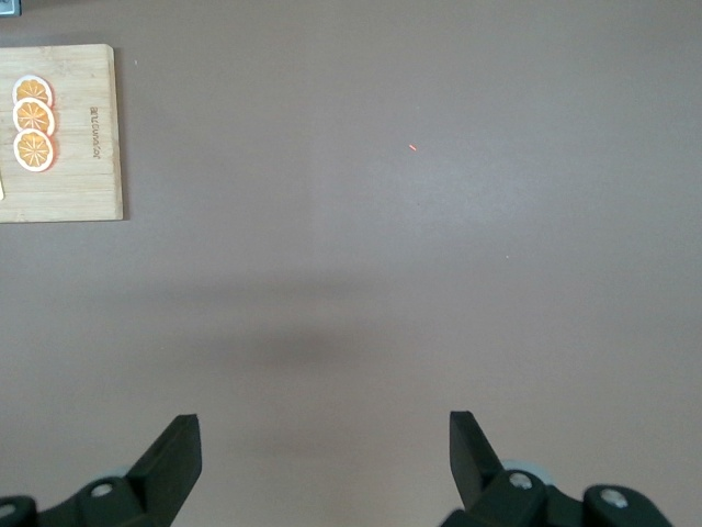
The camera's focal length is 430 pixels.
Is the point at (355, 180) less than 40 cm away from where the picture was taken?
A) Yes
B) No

B

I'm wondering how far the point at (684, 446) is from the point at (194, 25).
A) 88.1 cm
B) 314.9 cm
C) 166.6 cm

A

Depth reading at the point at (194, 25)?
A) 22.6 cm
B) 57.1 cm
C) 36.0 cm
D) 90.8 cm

B

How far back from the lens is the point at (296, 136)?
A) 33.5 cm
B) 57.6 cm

B

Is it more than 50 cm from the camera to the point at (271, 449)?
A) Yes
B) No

A

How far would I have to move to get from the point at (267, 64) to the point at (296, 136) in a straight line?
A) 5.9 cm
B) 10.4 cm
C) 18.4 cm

B

